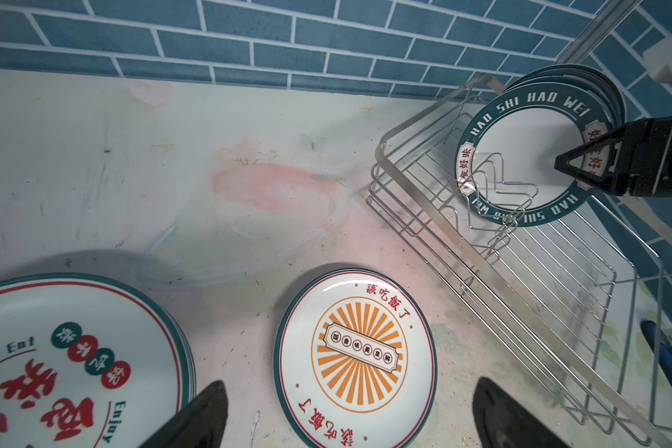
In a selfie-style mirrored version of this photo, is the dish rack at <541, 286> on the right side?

no

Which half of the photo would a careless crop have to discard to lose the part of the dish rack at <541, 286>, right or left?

right

